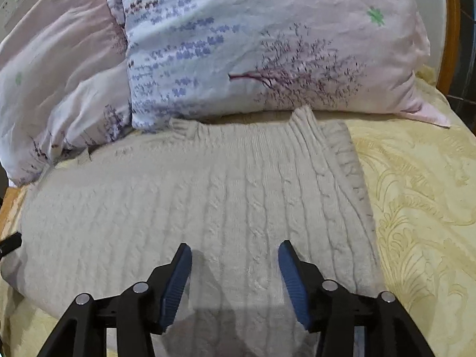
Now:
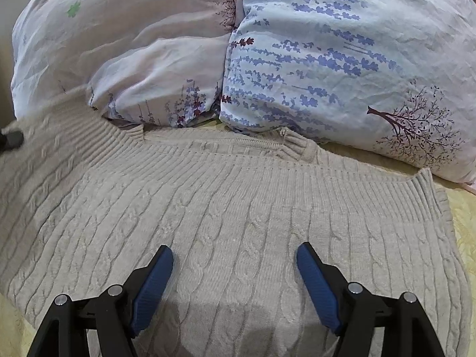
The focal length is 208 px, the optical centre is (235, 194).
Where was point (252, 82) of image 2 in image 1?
[140, 93]
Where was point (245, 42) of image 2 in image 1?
[130, 64]
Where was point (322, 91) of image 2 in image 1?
[186, 79]
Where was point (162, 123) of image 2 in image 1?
[101, 142]
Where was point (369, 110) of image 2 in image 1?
[231, 77]
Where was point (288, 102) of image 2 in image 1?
[165, 99]
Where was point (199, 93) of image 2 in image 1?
[116, 112]
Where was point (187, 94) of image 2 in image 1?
[108, 116]
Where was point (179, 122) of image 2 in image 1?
[111, 138]
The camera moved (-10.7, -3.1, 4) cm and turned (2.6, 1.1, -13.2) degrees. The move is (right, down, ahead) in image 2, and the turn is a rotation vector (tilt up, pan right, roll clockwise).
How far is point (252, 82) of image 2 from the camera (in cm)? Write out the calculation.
In image 1: (140, 93)
Lens distortion: too large to triangulate
Depth: about 17.9 cm
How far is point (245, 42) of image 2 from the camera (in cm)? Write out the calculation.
In image 1: (130, 64)
Lens distortion: too large to triangulate
Depth: about 16.7 cm
